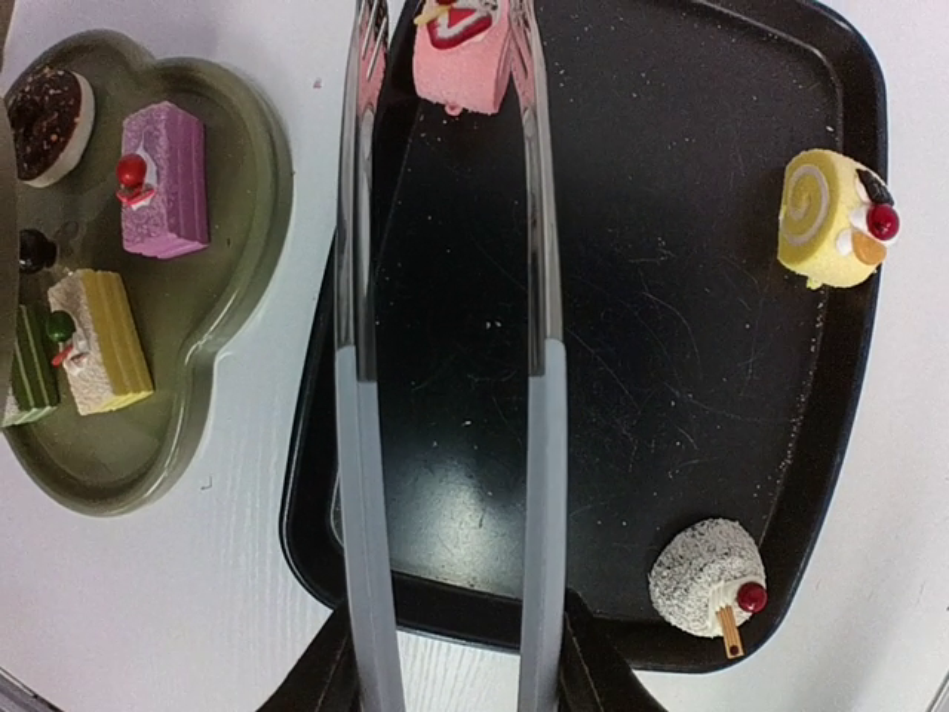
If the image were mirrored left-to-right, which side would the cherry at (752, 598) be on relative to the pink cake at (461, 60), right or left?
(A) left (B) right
A
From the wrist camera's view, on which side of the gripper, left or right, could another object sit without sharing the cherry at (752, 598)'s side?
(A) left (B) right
A
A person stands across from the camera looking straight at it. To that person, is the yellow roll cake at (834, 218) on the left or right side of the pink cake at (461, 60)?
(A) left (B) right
A
